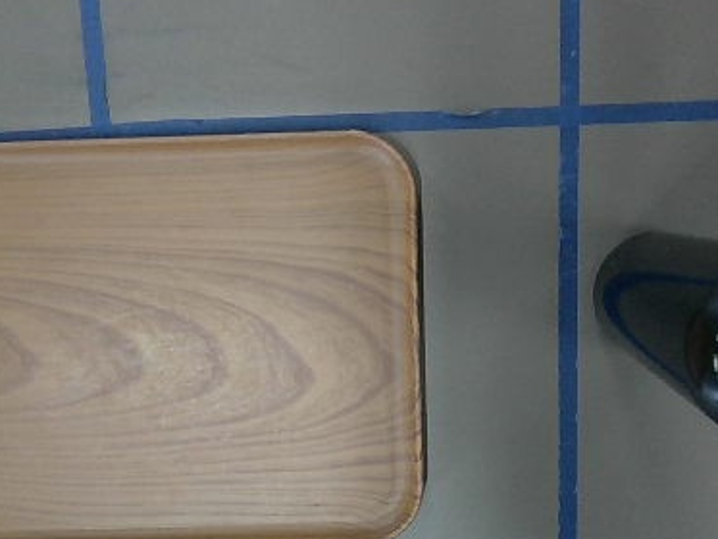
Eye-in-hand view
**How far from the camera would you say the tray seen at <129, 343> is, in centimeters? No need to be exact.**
Roughly 48 cm.

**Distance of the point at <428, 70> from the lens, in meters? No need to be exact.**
Roughly 0.47 m.

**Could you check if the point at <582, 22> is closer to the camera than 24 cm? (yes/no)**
No.

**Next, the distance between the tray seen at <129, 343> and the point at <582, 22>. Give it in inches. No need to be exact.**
Roughly 11 in.

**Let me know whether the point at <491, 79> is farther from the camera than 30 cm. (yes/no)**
Yes.

